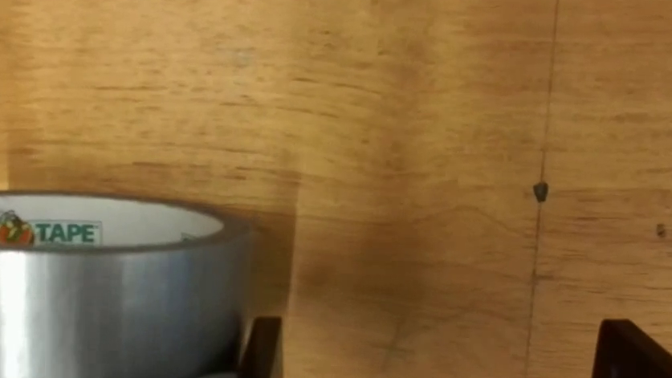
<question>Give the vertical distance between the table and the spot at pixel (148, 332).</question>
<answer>7.2 cm</answer>
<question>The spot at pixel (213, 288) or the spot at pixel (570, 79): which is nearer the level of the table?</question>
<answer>the spot at pixel (570, 79)</answer>
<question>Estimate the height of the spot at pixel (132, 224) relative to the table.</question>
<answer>1.9 cm</answer>
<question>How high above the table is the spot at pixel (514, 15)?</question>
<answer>0.0 cm</answer>
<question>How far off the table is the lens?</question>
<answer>19.3 cm</answer>
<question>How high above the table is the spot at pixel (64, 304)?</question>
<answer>8.0 cm</answer>
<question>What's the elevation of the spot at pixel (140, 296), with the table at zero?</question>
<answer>7.3 cm</answer>
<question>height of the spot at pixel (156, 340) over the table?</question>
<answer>7.1 cm</answer>
